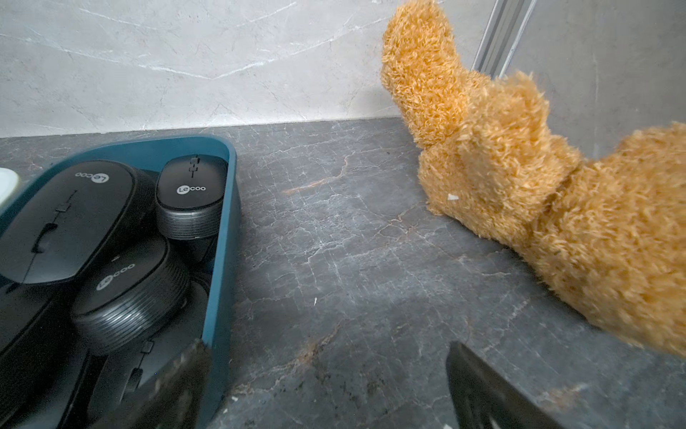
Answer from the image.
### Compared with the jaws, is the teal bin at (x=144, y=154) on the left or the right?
left

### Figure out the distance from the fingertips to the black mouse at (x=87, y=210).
approximately 7.3 inches

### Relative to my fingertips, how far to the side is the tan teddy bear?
5.9 inches right

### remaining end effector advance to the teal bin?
approximately 7.0 inches

